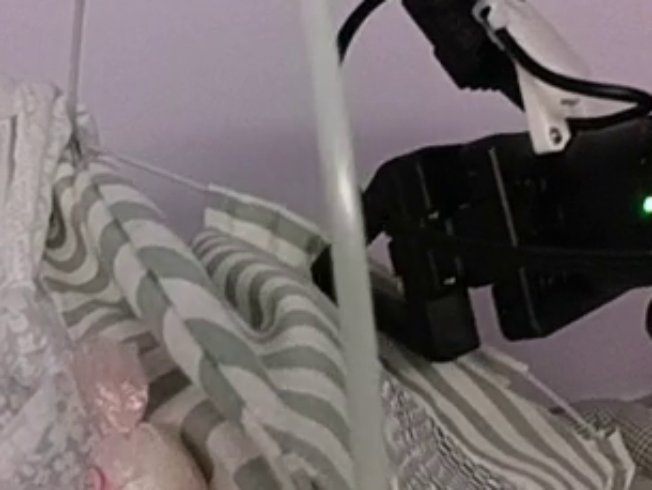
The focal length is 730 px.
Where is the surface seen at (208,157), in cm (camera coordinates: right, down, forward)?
(-9.1, -6.8, 55.8)

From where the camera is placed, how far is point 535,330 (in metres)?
0.222

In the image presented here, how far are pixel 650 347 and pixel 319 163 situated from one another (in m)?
0.476

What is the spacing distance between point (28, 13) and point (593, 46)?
0.488 metres

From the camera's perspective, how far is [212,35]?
1.734ft

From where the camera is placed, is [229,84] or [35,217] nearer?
[35,217]

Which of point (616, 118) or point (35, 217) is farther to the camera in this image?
point (616, 118)

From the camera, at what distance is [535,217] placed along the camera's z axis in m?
0.231

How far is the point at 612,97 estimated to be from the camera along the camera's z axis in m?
0.235

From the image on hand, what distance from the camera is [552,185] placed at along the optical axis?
0.231m

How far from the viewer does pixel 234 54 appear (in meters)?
0.539

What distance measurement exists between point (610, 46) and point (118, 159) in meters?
0.454

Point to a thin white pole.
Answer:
[328, 170]

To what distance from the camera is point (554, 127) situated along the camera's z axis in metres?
0.236

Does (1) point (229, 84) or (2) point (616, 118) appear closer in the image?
(2) point (616, 118)

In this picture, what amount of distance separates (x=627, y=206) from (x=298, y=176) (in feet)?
1.300

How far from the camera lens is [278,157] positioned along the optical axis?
577 mm

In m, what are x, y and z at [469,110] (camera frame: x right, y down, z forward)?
(0.123, -0.117, 0.615)
